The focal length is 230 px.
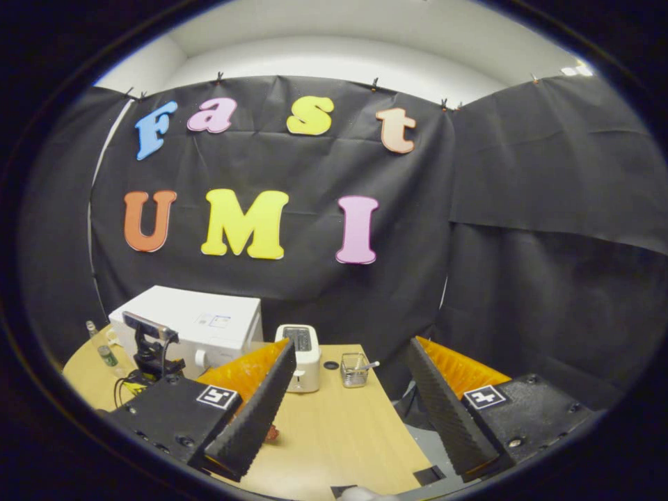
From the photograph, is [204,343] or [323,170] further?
[323,170]

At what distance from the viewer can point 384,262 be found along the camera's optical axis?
3.093ft

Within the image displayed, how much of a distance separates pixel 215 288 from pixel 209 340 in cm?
49.9

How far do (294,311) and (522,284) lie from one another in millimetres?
915

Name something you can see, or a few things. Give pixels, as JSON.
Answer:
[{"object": "table", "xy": [342, 432]}]

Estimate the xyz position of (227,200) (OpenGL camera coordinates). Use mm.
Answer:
(-448, 239, -841)

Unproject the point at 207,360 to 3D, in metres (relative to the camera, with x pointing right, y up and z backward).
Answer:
(-0.301, -0.287, -0.400)

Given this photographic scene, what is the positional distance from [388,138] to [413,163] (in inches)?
7.04

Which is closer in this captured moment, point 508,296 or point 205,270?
point 508,296

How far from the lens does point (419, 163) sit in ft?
2.904

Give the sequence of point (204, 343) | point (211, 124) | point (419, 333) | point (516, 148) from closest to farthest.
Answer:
point (204, 343) < point (516, 148) < point (211, 124) < point (419, 333)

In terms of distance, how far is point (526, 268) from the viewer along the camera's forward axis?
550 millimetres

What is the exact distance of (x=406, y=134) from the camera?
2.922ft

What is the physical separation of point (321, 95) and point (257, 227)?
2.534ft

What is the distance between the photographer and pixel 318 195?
0.890 m

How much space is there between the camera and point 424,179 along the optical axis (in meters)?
0.918

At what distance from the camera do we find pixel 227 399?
6.1 cm

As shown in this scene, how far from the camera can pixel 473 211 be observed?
80.2cm
